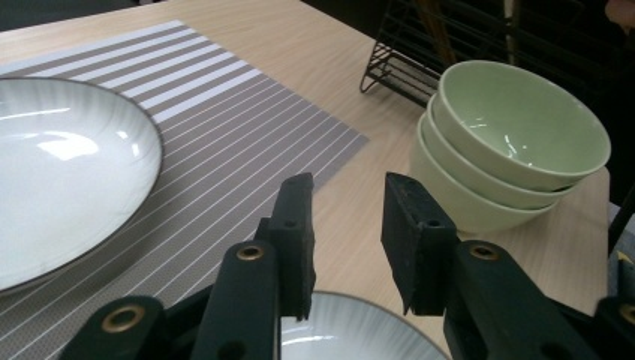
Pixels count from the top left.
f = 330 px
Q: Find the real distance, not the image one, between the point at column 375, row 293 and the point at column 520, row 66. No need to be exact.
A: As the crow flies, the point at column 375, row 293 to the point at column 520, row 66 is 24 cm.
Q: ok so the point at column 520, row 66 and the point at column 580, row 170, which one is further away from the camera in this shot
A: Comparing the point at column 520, row 66 with the point at column 580, row 170, the object at greater depth is the point at column 520, row 66.
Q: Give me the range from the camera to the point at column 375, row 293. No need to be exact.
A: The distance from the camera to the point at column 375, row 293 is 23 cm.
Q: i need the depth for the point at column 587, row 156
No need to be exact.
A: The point at column 587, row 156 sits 23 cm from the camera.
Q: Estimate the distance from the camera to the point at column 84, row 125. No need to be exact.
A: Along the camera's viewing axis, the point at column 84, row 125 is 26 cm out.
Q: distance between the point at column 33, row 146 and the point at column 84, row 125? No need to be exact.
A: The 3D distance between the point at column 33, row 146 and the point at column 84, row 125 comes to 4 cm.
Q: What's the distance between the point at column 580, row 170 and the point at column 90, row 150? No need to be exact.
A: The segment joining the point at column 580, row 170 and the point at column 90, row 150 has a length of 37 cm.
